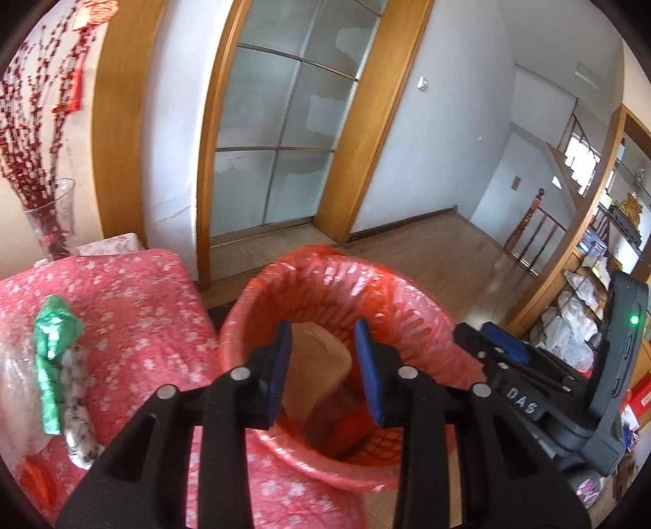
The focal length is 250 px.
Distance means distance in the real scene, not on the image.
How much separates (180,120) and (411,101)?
131.6cm

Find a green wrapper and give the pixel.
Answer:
[53,346]

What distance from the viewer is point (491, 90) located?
189.1 centimetres

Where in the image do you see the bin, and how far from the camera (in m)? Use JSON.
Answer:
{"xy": [411, 309], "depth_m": 0.341}

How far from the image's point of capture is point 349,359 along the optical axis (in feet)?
1.131

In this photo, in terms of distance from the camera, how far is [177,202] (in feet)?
2.433

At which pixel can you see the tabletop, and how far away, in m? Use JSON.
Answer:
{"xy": [134, 301], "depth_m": 0.200}

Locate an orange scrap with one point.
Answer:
[35, 482]

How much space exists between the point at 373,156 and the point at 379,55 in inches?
25.86

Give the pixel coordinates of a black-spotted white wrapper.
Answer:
[79, 423]

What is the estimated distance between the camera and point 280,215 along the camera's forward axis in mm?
1586

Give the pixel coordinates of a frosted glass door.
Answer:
[277, 122]

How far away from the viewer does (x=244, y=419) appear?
0.065 m

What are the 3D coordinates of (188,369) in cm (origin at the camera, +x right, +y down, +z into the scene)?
(-11.2, 8.6, 17.3)

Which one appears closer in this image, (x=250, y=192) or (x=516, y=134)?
(x=250, y=192)

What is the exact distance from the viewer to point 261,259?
4.527ft

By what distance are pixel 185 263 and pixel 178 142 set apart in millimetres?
500

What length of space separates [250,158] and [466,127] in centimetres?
220.8

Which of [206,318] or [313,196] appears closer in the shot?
[206,318]

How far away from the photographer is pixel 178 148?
0.626m

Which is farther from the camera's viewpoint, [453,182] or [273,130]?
[453,182]

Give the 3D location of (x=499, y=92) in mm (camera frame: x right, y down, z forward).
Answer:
(2346, -2312, 2087)

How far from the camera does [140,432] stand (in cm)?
4.7
